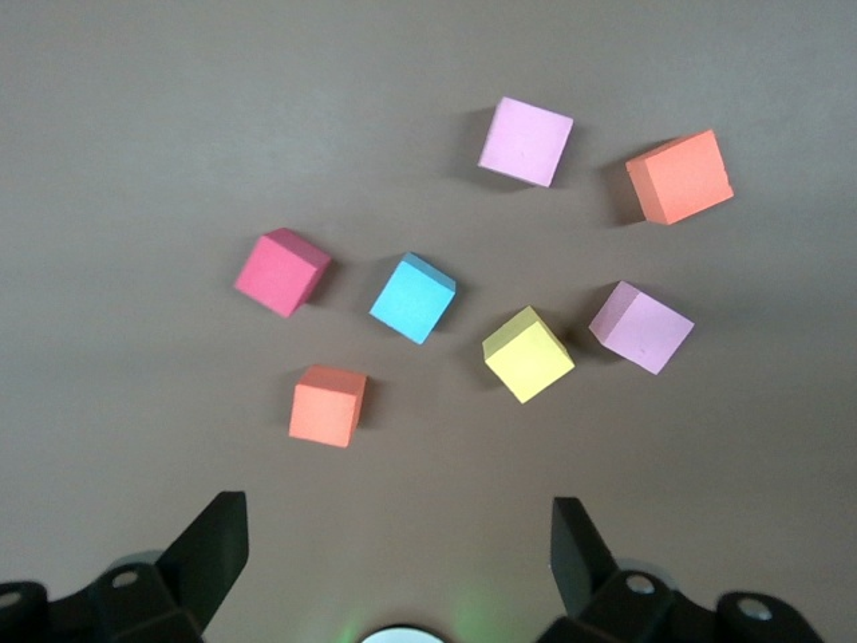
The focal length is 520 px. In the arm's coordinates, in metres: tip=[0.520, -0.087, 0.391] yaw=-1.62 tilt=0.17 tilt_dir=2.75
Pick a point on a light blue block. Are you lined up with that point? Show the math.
Light blue block: at (418, 294)
Where the gripper would land: (441, 306)
Error right in the picture ≈ -0.021 m
Error up in the picture ≈ 0.012 m
Picture right, in the arm's axes = (cos(yaw), sin(yaw)) = (cos(-1.62), sin(-1.62)) = (-0.049, -0.999)
Picture up, in the arm's axes = (-sin(yaw), cos(yaw)) = (0.999, -0.049)
Move = error right × picture right + error up × picture up = -0.021 × (-0.049, -0.999) + 0.012 × (0.999, -0.049) = (0.013, 0.020) m
Target = tip + move = (0.520, -0.087) + (0.013, 0.020) = (0.533, -0.067) m
Distance to move = √(0.013² + 0.020²) = 0.024 m
Lined up (within 0.02 m)? 0.024 ≥ 0.02, so no
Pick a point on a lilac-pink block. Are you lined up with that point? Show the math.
Lilac-pink block: at (635, 324)
Where the gripper would land: (441, 306)
Error right in the picture ≈ 0.182 m
Error up in the picture ≈ -0.020 m
Picture right, in the arm's axes = (cos(yaw), sin(yaw)) = (cos(-1.62), sin(-1.62)) = (-0.049, -0.999)
Picture up, in the arm's axes = (-sin(yaw), cos(yaw)) = (0.999, -0.049)
Move = error right × picture right + error up × picture up = 0.182 × (-0.049, -0.999) + (-0.020) × (0.999, -0.049) = (-0.029, -0.181) m
Target = tip + move = (0.520, -0.087) + (-0.029, -0.181) = (0.491, -0.268) m
Distance to move = √((-0.029)² + (-0.181)²) = 0.183 m
Lined up (within 0.02 m)? 0.183 ≥ 0.02, so no
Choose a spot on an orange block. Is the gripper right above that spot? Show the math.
Orange block: at (679, 180)
Where the gripper would land: (441, 306)
Error right in the picture ≈ 0.210 m
Error up in the picture ≈ 0.110 m
Picture right, in the arm's axes = (cos(yaw), sin(yaw)) = (cos(-1.62), sin(-1.62)) = (-0.049, -0.999)
Picture up, in the arm's axes = (-sin(yaw), cos(yaw)) = (0.999, -0.049)
Move = error right × picture right + error up × picture up = 0.210 × (-0.049, -0.999) + 0.110 × (0.999, -0.049) = (0.100, -0.215) m
Target = tip + move = (0.520, -0.087) + (0.100, -0.215) = (0.620, -0.302) m
Distance to move = √(0.100² + (-0.215)²) = 0.237 m
Lined up (within 0.02 m)? 0.237 ≥ 0.02, so no
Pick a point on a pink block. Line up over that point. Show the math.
Pink block: at (284, 268)
Where the gripper would land: (441, 306)
Error right in the picture ≈ -0.146 m
Error up in the picture ≈ 0.039 m
Picture right, in the arm's axes = (cos(yaw), sin(yaw)) = (cos(-1.62), sin(-1.62)) = (-0.049, -0.999)
Picture up, in the arm's axes = (-sin(yaw), cos(yaw)) = (0.999, -0.049)
Move = error right × picture right + error up × picture up = -0.146 × (-0.049, -0.999) + 0.039 × (0.999, -0.049) = (0.046, 0.144) m
Target = tip + move = (0.520, -0.087) + (0.046, 0.144) = (0.566, 0.057) m
Distance to move = √(0.046² + 0.144²) = 0.151 m
Lined up already (within 0.02 m)? 0.151 ≥ 0.02, so no
